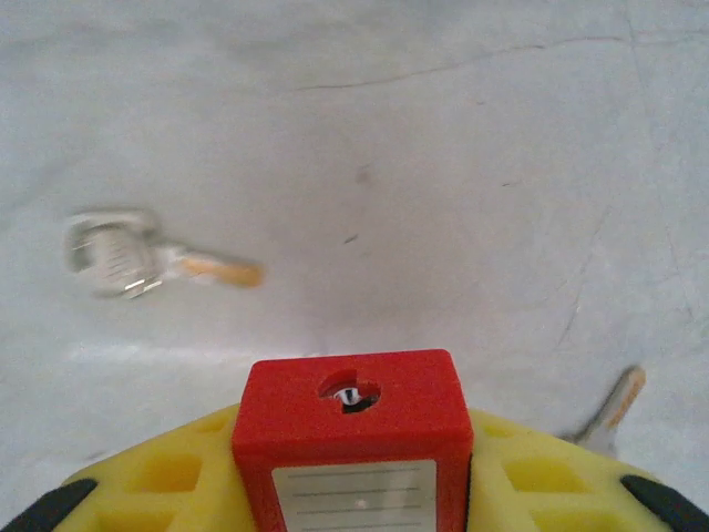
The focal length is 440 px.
Q: Between the small square red plastic padlock at <352, 426> and the point at <425, 441>, what's the distance? Report lengths in cm. Answer in a sentence.
A: The direct distance between the small square red plastic padlock at <352, 426> and the point at <425, 441> works out to 1.2 cm.
Q: Distance between the pale marbled tabletop at <443, 133> and the tiny pale metal key at <123, 261> please
Report lengths in cm. Answer in a sentence.
A: Going straight from the pale marbled tabletop at <443, 133> to the tiny pale metal key at <123, 261> covers 9.4 cm.
Q: Let me know whether the small square red plastic padlock at <352, 426> is farther from the camera than 10 cm.
A: No.
Q: Give the 3D distance separating the point at <440, 261> and the point at <530, 406>. Report lengths in cm. Answer in a sentence.
A: The point at <530, 406> lies at a distance from the point at <440, 261> of about 6.3 cm.
Q: Find the distance between the tiny pale metal key at <123, 261> and the camera. Report lengths in cm. Answer in a sentence.
A: The range from the camera to the tiny pale metal key at <123, 261> is 12.1 cm.
